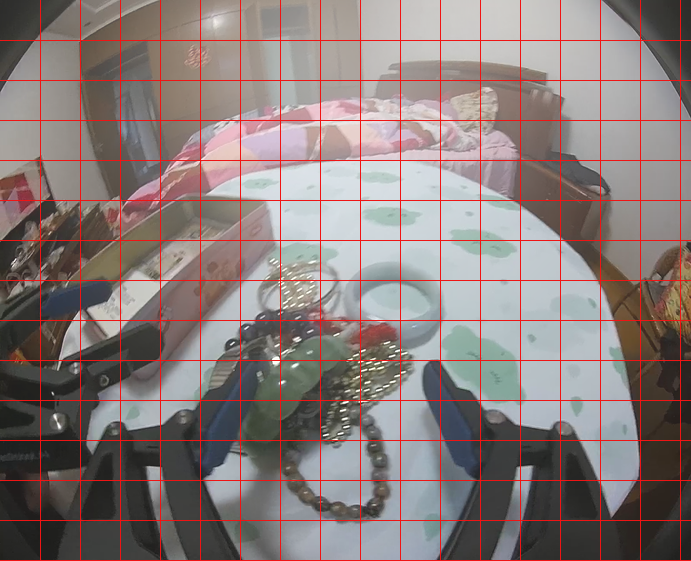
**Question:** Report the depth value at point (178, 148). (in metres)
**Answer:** About 2.434m

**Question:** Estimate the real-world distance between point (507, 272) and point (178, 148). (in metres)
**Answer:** About 3.526m

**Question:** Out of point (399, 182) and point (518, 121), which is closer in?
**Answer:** Point (399, 182)

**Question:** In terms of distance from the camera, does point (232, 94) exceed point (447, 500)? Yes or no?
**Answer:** Yes

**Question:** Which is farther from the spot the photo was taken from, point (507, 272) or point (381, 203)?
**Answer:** Point (381, 203)

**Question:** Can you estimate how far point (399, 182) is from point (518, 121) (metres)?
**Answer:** About 1.541m

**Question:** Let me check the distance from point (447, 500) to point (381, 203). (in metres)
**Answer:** About 0.311m

